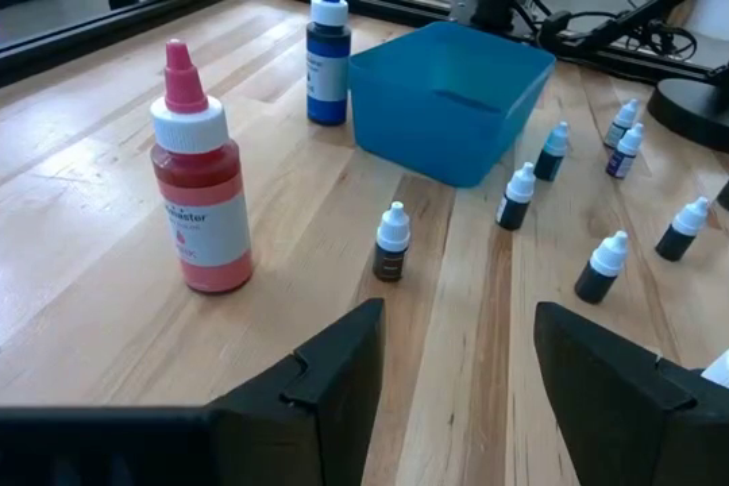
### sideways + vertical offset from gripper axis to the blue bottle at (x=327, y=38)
It's 8.7 cm left and 9.1 cm up.

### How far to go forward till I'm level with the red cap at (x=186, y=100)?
The red cap at (x=186, y=100) is 7.8 cm ahead.

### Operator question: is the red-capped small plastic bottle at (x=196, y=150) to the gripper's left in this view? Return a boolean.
true

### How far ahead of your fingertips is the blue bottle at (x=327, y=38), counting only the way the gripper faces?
26.6 cm in the pointing direction.

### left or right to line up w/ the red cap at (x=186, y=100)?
My answer: left.

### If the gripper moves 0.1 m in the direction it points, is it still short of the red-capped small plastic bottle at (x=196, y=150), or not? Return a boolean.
false

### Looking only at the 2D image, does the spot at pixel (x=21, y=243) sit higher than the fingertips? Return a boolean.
True.

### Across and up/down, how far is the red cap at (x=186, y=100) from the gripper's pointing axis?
Move the gripper 10.3 cm left and 5.1 cm up.

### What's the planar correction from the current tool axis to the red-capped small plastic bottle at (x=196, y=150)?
Move 10.3 cm left and 3.2 cm up.

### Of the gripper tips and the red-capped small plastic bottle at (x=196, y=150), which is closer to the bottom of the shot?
The gripper tips are nearer the bottom of the shot than the red-capped small plastic bottle at (x=196, y=150).

